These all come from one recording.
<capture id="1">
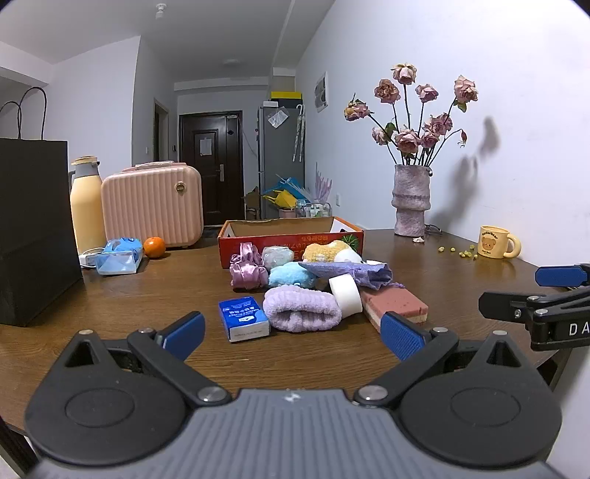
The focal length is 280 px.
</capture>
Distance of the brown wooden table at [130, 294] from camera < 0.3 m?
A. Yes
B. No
B

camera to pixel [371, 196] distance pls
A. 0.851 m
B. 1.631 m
B

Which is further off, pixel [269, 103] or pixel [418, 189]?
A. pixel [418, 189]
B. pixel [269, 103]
B

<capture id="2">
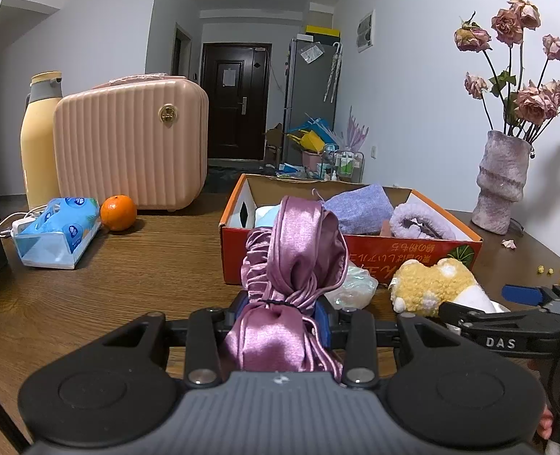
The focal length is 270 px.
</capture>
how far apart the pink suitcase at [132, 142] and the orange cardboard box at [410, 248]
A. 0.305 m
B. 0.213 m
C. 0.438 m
C

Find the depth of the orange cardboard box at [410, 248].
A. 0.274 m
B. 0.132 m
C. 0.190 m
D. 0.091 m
A

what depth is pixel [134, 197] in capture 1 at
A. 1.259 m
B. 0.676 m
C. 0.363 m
B

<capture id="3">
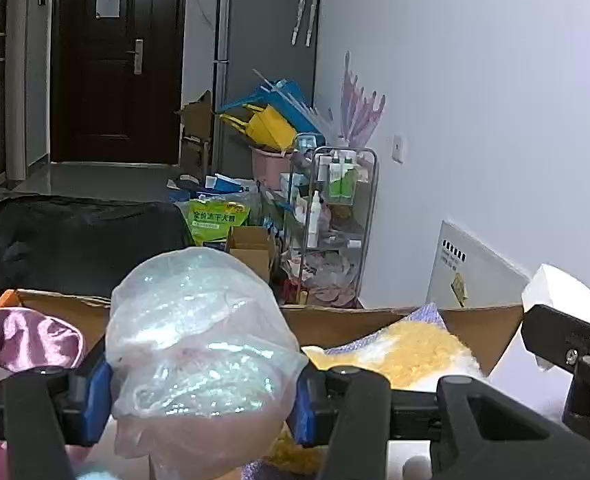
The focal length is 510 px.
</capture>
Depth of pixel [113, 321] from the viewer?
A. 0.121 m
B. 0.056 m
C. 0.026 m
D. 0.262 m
A

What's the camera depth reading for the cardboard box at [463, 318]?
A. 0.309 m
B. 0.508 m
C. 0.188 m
A

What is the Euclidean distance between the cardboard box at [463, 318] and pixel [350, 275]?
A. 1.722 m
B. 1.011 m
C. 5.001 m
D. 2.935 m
A

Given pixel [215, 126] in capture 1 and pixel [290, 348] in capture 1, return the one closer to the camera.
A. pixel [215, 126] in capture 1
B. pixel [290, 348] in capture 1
B

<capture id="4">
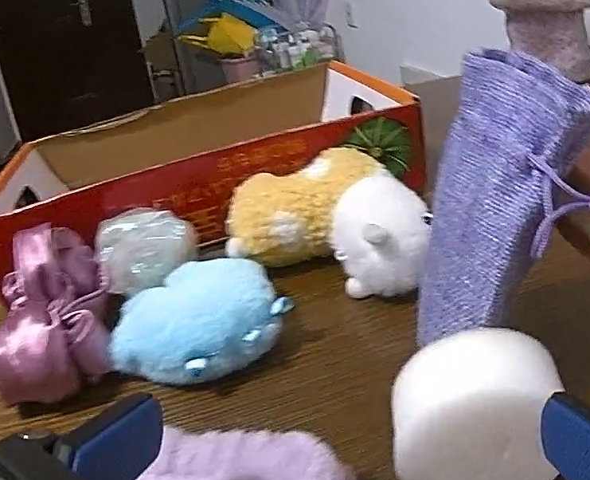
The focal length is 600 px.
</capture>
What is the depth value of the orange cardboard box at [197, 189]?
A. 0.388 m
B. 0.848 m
A

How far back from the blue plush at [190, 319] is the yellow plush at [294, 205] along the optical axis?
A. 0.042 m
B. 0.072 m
B

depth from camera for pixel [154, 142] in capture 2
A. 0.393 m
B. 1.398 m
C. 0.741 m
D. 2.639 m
A

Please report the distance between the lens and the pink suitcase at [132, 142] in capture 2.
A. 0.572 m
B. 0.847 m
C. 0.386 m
C

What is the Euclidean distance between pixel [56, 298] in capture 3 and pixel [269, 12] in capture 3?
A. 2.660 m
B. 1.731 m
A

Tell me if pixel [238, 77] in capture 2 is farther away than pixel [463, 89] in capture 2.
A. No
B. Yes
B

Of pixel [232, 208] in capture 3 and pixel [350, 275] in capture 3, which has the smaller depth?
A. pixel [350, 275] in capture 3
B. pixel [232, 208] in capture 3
A

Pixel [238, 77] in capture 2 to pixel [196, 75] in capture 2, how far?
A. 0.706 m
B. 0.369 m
A

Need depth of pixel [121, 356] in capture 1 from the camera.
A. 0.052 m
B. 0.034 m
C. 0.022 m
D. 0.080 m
D

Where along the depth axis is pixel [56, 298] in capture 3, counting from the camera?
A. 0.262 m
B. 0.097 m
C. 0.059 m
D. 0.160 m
A

